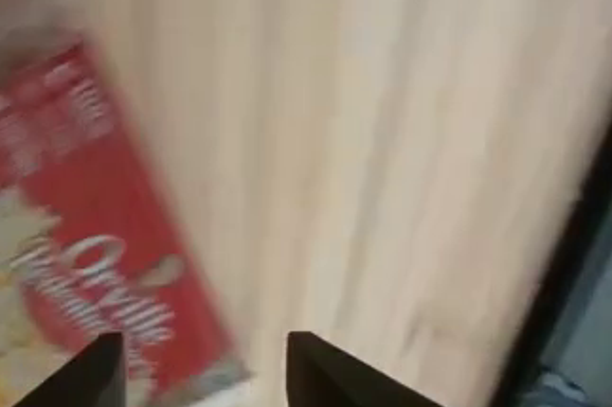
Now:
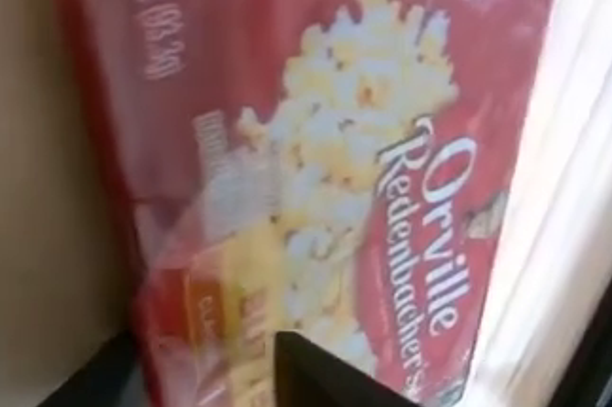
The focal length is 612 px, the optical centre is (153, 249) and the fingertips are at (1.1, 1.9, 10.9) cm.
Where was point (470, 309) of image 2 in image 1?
[194, 325]
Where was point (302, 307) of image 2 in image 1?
out of view
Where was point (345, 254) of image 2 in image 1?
[16, 316]
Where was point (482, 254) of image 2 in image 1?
[176, 292]
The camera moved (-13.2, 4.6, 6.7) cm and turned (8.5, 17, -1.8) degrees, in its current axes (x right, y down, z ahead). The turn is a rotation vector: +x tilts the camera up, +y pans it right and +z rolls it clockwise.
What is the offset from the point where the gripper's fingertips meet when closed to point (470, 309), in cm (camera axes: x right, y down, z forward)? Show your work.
Match in image 1: (194, 325)
Lens distortion: small
Corrected for the turn = (194, 325) rotated by (-8.5, -17, 1.8) degrees = (4, 422)
Shift in x = 4 − 470 = -466 px
Pixels from centre = 4 − 153 = -149 px
Depth = (focal length × move right − pixels from centre × move ahead) ÷ shift = (612 × (-13.2) − (-149) × 6.7) ÷ (-466) = (-8078.4 − (-998.3)) ÷ (-466) = -7080.1 ÷ (-466) = 15.2 cm
Right of the camera = (x − centre x) × depth ÷ focal length = (470 − 153) × 15.2 ÷ 612 = 7.9 cm
Down from the camera = (y − centre y) × depth ÷ focal length = (309 − 249) × 15.2 ÷ 612 = 1.5 cm
From the fingertips = (right, down, depth) − fingertips = (7.9, 1.5, 15.2) − (1.1, 1.9, 10.9) = (6.8, -0.4, 4.3) cm
Between the fingers? no
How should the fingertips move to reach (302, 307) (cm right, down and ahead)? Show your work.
Match in image 1: out of view, so can't triangulate
Depth ≈ 11.0 cm
Right of the camera = (x − centre x) × depth ÷ focal length = (302 − 153) × 11.0 ÷ 612 = 2.7 cm
Down from the camera = (y − centre y) × depth ÷ focal length = (307 − 249) × 11.0 ÷ 612 = 1.0 cm
From the fingertips = (right, down, depth) − fingertips = (2.7, 1.0, 11.0) − (1.1, 1.9, 10.9) = (1.6, -0.9, 0.1) cm
Between the fingers? yes
